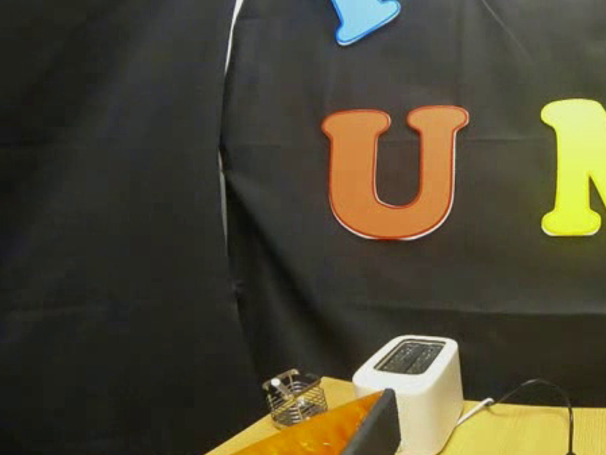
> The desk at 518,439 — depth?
Approx. 53.3 cm
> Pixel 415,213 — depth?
Approx. 78.8 cm
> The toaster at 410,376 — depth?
Approx. 54.9 cm
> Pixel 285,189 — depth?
Approx. 92.5 cm
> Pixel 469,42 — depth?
Approx. 72.0 cm
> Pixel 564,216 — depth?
Approx. 64.6 cm
